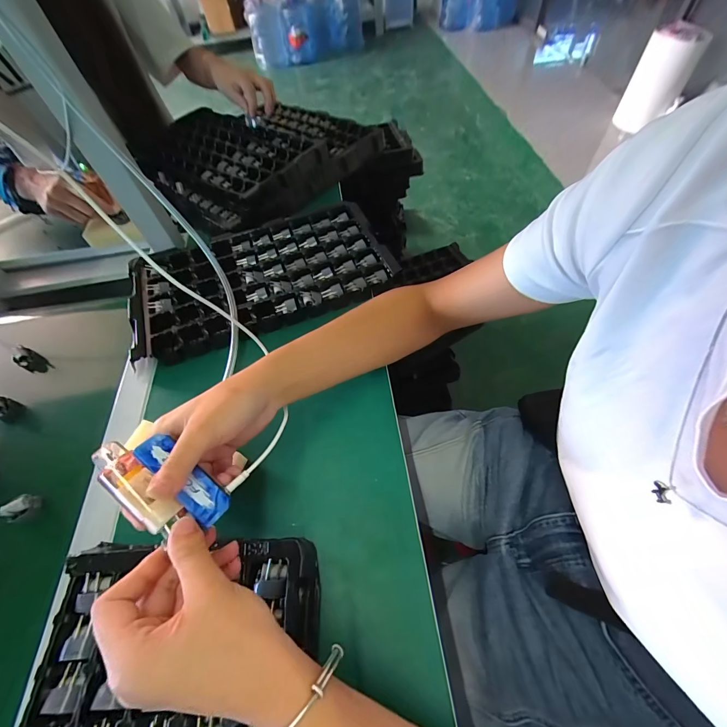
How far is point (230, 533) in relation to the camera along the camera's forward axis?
325mm

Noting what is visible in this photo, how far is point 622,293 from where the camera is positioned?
21.4 cm

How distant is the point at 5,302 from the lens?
59.0cm

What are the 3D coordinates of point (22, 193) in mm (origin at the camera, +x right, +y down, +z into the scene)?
(-560, -279, 556)

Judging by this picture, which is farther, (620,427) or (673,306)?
(620,427)

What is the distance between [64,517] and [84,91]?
2.561 feet

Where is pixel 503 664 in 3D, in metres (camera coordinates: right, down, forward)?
(0.157, 0.337, 0.378)

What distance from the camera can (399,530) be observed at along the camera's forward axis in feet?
1.08

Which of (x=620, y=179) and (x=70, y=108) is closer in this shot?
(x=620, y=179)

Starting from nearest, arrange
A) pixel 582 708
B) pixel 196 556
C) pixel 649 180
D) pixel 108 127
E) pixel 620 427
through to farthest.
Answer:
pixel 649 180, pixel 196 556, pixel 620 427, pixel 582 708, pixel 108 127

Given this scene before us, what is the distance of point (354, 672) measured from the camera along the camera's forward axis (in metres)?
0.26

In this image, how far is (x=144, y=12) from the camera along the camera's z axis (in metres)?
0.67

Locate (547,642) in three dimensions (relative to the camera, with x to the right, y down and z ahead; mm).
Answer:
(198, 300, 364)

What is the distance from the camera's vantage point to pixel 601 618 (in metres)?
0.31

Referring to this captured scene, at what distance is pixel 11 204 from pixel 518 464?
0.91m

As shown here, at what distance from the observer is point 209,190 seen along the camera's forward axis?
591 mm

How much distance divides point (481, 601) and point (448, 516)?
0.10 m

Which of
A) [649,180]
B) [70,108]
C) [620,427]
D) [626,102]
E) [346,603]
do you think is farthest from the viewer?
[626,102]

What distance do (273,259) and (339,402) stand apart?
9.89 inches

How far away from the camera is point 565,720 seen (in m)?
0.35

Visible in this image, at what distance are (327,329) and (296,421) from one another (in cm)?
11.0

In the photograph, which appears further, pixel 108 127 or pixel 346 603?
pixel 108 127

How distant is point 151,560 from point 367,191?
32.62 inches
